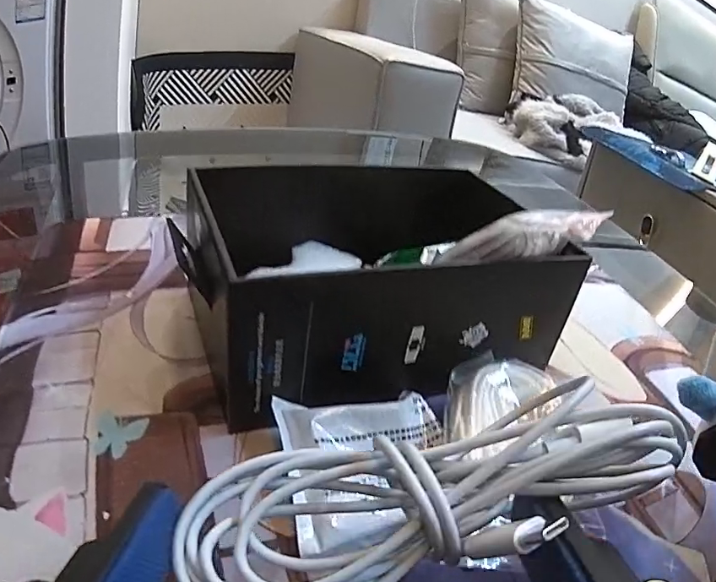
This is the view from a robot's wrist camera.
**Question:** Can you see whether the spot at pixel 157,385 or the spot at pixel 197,4 is farther from the camera?
**Answer:** the spot at pixel 197,4

**Question:** How far is the spot at pixel 136,106 from where the picture was taken, in mm?
**Answer:** 1407 mm

**Question:** I want the one farther from the camera, the spot at pixel 658,530 or the spot at pixel 525,454.
**Answer:** the spot at pixel 658,530

**Question:** The spot at pixel 555,270 and the spot at pixel 110,442: which of them is farther from the lens?
**Answer:** the spot at pixel 555,270

**Question:** I'm wondering how far the spot at pixel 555,270 is from the spot at pixel 136,106. Measure in mm.
**Answer:** 1507 mm

**Question:** How far apart are the spot at pixel 525,454 and the spot at pixel 110,442 in real space, point to point, in mm?
**Answer:** 164 mm

